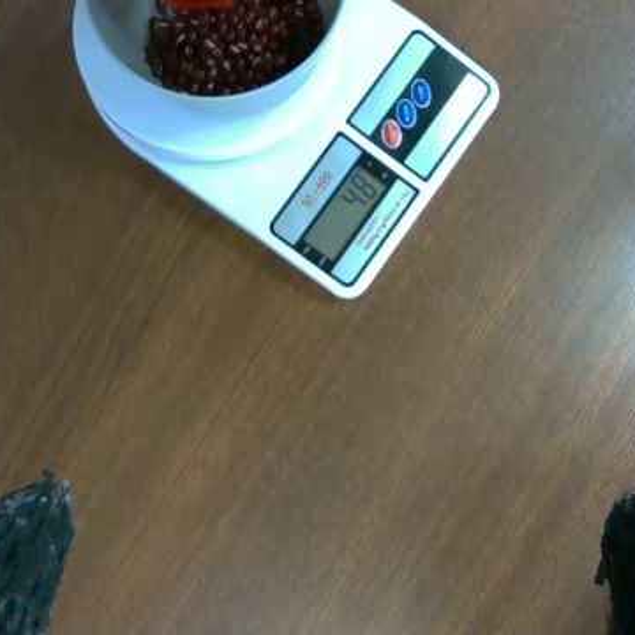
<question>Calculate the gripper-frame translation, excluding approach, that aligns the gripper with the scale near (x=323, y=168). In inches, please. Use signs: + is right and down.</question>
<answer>-0.5, -0.3</answer>
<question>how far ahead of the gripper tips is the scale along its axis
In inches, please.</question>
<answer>9.7</answer>
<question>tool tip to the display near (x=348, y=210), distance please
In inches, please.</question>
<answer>9.4</answer>
